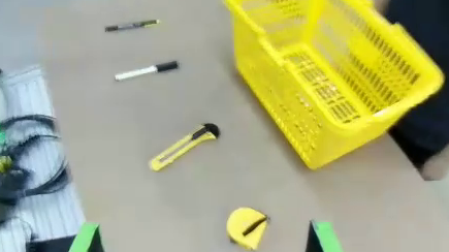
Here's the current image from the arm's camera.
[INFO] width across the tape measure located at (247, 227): 0.06 m
